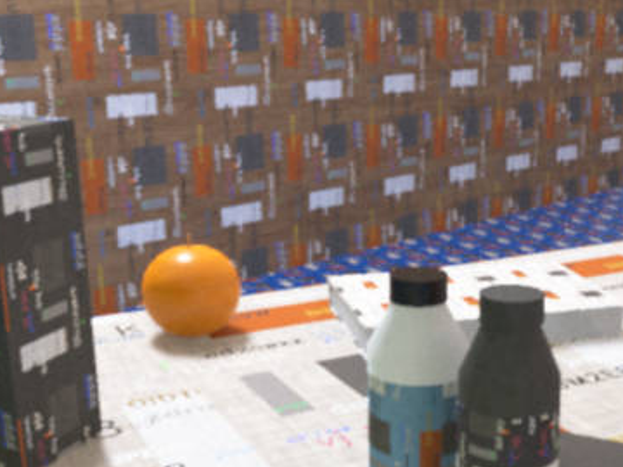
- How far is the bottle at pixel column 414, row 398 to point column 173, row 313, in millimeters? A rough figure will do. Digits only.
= 320
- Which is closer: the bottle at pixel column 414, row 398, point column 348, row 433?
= bottle at pixel column 414, row 398
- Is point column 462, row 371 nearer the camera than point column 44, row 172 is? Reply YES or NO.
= YES
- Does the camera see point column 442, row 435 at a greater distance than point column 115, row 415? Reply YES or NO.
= NO
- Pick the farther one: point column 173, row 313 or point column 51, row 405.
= point column 173, row 313
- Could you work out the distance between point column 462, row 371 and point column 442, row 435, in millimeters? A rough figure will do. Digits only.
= 55
